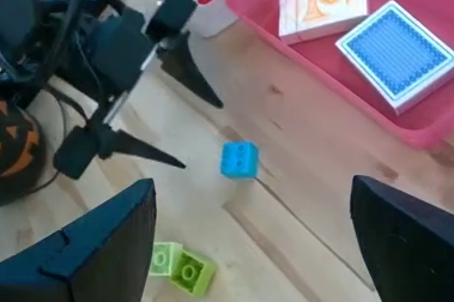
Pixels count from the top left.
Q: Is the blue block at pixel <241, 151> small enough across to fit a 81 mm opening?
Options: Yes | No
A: Yes
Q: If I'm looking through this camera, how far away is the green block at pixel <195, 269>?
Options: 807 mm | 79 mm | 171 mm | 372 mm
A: 372 mm
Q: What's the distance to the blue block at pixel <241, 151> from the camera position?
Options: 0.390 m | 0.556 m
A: 0.390 m
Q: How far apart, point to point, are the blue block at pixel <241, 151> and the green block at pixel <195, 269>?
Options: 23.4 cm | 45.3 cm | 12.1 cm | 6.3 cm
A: 12.1 cm
